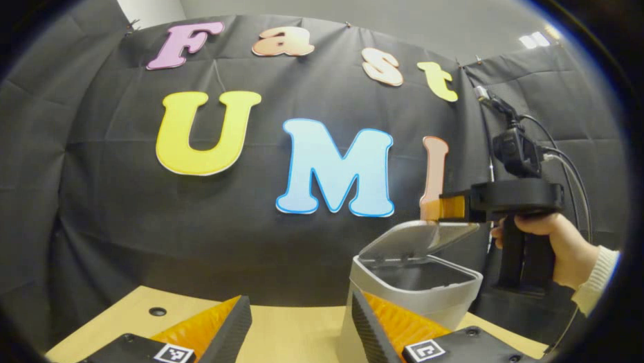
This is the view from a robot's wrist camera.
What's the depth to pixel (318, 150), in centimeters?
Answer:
About 70.0cm
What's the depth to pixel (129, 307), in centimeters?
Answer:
About 33.8cm
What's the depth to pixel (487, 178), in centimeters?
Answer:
About 99.4cm
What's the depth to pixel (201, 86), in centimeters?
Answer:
About 64.0cm
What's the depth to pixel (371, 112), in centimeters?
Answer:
About 80.9cm
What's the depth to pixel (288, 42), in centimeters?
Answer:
About 80.9cm
